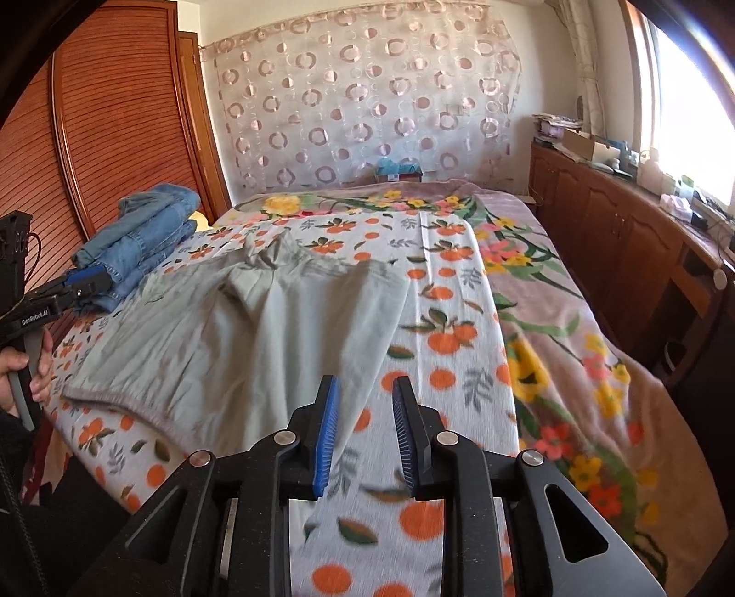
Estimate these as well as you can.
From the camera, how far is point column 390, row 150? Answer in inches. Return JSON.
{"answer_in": 70.8}
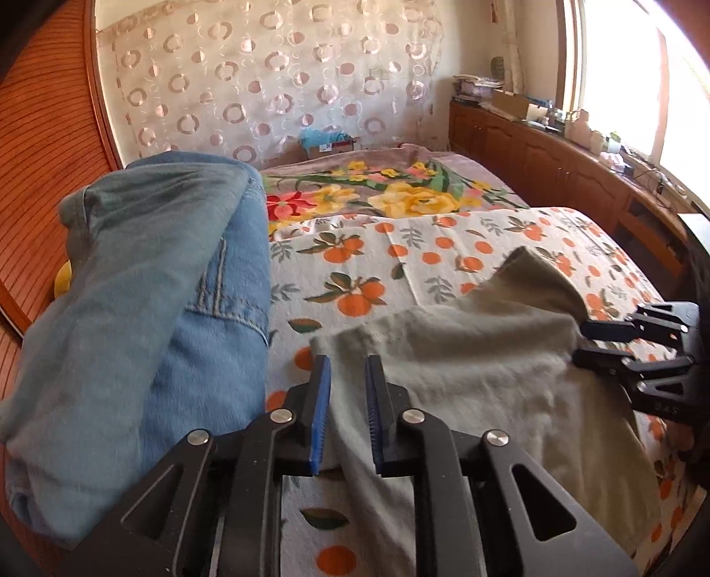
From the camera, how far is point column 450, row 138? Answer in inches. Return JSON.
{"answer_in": 71.0}
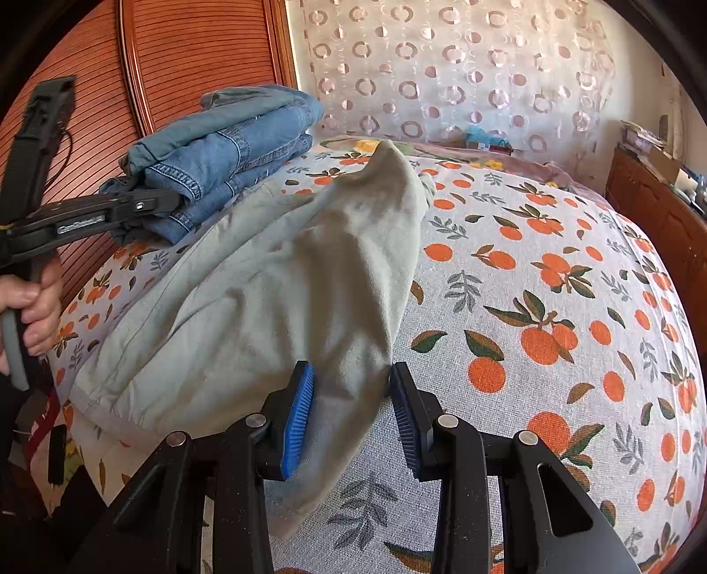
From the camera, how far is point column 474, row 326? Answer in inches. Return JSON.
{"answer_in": 5.6}
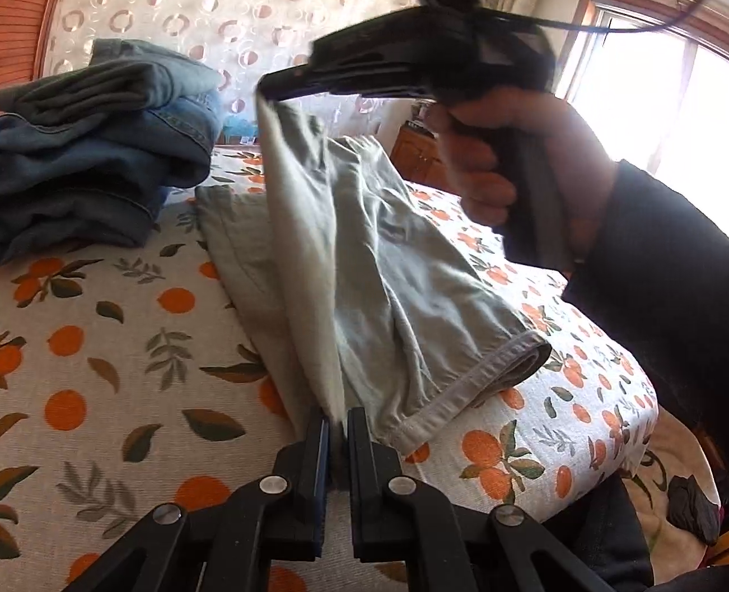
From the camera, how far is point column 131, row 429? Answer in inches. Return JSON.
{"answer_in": 4.1}
